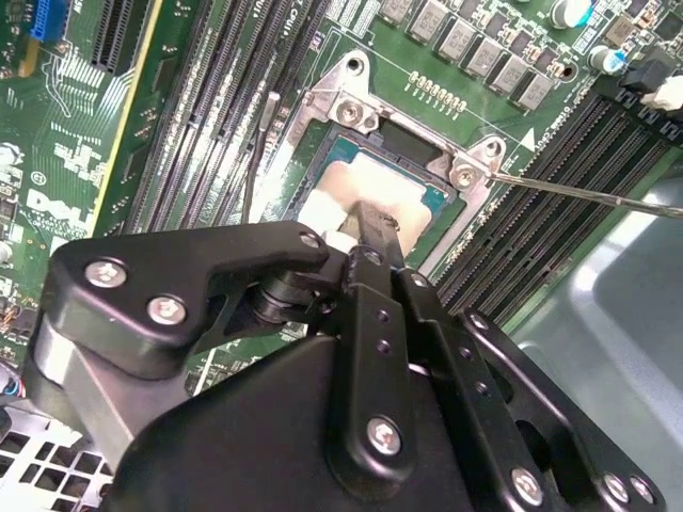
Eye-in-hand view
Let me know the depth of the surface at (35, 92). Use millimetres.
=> About 138 mm
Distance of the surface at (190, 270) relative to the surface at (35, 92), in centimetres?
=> About 10.9 cm
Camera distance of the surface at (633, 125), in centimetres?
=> About 14.4 cm
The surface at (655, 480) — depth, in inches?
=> About 4.8 in
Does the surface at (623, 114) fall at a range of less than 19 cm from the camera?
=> Yes
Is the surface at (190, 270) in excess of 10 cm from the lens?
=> No
